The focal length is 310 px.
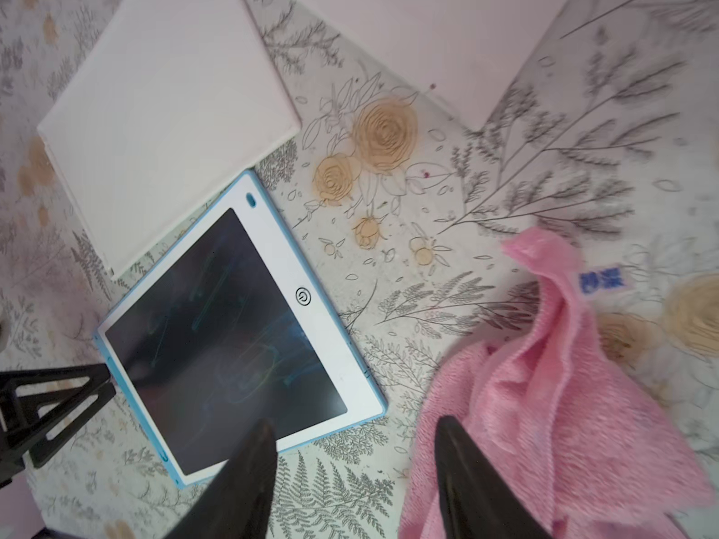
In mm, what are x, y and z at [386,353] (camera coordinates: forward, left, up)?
(205, -18, -52)

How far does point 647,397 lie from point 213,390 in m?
0.28

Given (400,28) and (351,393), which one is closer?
(400,28)

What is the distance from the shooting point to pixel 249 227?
0.21 metres

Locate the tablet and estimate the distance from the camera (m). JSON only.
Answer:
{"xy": [225, 335], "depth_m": 0.239}

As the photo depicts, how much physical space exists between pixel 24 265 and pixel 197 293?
266mm

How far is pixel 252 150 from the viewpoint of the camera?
0.648 ft

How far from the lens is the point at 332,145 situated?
0.19 meters

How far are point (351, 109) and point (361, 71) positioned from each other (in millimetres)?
19

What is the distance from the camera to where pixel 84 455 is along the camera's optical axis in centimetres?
36.5

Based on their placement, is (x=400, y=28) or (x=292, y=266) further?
(x=292, y=266)

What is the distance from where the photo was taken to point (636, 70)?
0.15 m

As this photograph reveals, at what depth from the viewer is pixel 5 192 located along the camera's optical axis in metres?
0.32

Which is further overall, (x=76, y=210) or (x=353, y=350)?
(x=76, y=210)

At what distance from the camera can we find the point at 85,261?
0.976 feet

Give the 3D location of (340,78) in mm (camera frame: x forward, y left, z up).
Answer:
(177, 11, 104)

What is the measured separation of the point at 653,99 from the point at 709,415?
6.21 inches

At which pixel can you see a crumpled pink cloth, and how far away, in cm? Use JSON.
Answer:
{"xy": [561, 397], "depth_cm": 15.3}

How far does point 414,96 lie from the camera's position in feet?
0.56
